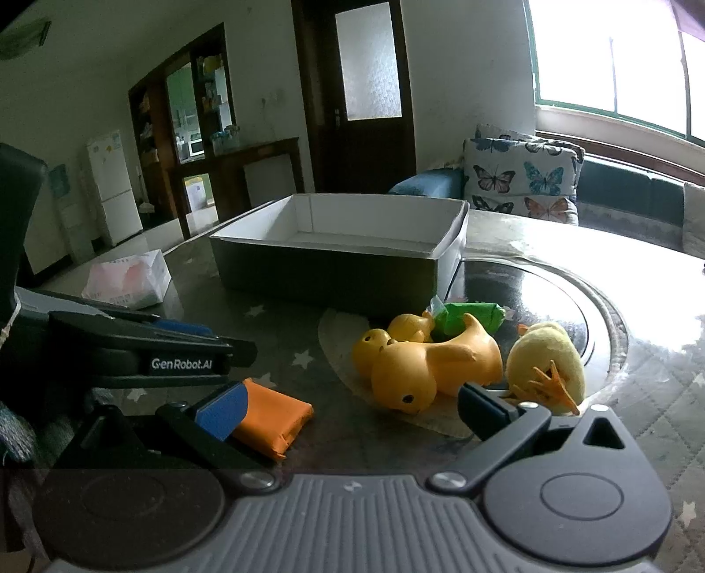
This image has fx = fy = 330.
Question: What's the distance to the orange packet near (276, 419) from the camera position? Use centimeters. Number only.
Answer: 20.6

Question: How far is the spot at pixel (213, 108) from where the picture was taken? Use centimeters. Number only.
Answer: 282.7

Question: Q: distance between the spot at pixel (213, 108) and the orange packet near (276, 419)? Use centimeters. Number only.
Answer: 369.3

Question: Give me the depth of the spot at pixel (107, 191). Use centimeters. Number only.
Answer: 304.0

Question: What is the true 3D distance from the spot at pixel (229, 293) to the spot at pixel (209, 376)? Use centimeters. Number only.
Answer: 28.8

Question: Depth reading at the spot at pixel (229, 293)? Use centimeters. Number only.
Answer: 40.8

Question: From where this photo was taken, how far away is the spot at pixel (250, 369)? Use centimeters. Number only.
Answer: 27.9

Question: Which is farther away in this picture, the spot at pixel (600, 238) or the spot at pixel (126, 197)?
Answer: spot at pixel (126, 197)

